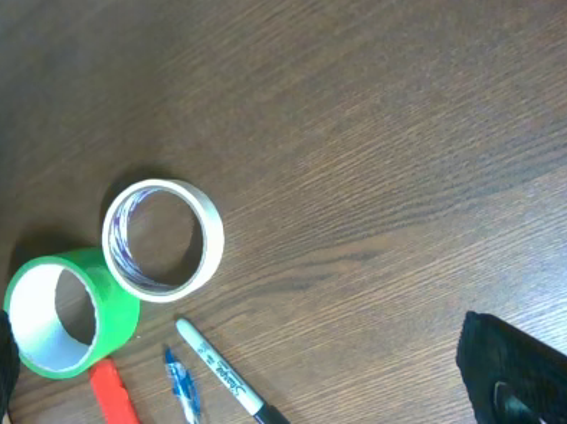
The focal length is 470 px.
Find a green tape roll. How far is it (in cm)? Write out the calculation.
Location: (59, 358)
Edges: (32, 261), (99, 358)
Size in the image = √((99 - 32)² + (358 - 261)²) = 118 px
True size ≈ 8.6 cm
Distance = focal length · true size / size in the image = 470 · 8.6 / 118 = 34.3 cm
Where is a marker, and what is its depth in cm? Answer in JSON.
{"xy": [251, 397], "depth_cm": 33.3}
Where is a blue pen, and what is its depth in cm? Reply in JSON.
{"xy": [183, 385], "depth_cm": 35.2}
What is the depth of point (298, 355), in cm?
33.3
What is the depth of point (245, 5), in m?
0.353
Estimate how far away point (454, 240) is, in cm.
30.5
